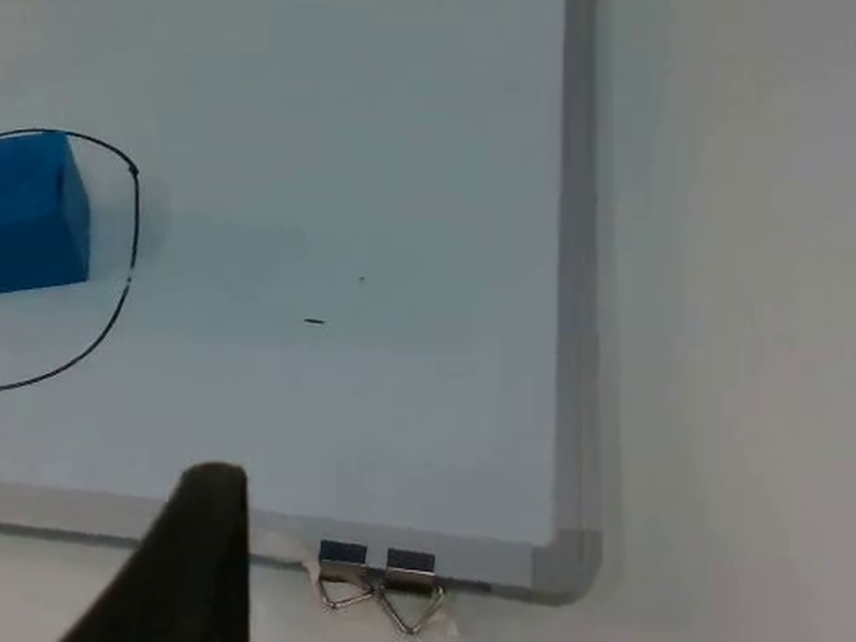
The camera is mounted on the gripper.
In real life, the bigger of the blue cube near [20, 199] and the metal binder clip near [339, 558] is the blue cube.
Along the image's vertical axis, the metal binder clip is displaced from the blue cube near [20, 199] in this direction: down.
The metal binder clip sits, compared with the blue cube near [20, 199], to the right in the photo.
